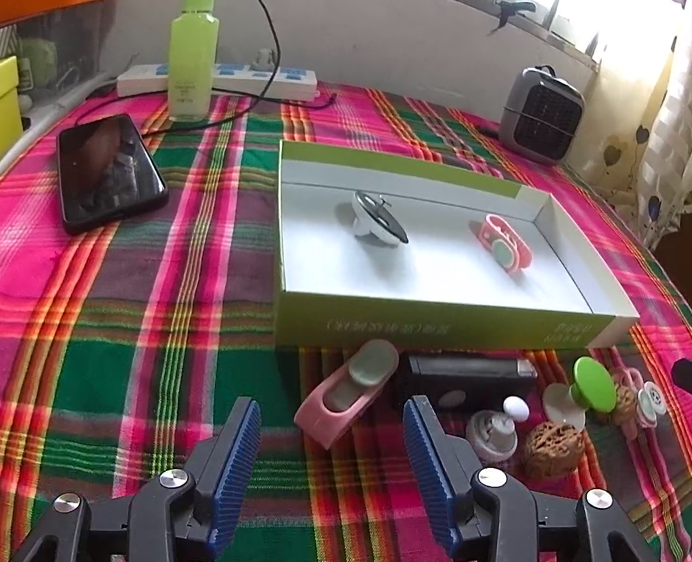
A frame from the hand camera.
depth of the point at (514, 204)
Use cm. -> The camera is 30.4cm from the point at (514, 204).
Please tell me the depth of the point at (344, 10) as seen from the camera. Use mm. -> Its depth is about 508mm.
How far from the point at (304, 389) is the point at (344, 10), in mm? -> I'd say 613mm.
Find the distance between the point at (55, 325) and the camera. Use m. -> The camera is 0.144m from the point at (55, 325).
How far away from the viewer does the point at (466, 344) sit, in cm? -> It's about 18.5cm away.
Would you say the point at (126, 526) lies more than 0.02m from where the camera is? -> yes
